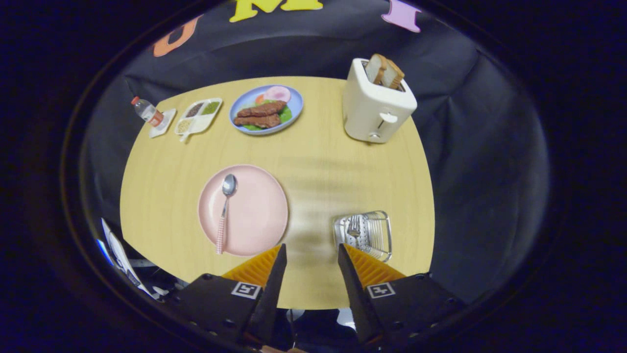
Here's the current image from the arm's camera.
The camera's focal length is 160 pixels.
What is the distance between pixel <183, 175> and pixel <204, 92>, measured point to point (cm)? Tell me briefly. Measured in 3D, the distance from pixel <183, 175> to pixel <204, 92> is 40.3 cm.
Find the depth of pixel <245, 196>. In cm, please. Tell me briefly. The distance from the camera to pixel <245, 196> is 31.1 cm.
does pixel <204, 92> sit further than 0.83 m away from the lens no
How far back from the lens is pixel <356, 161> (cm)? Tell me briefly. Looking through the camera, pixel <356, 161> is about 36.8 cm away.
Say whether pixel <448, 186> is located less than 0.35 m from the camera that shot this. no
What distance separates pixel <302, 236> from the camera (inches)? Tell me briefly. The camera is separated from pixel <302, 236> by 11.9 in.
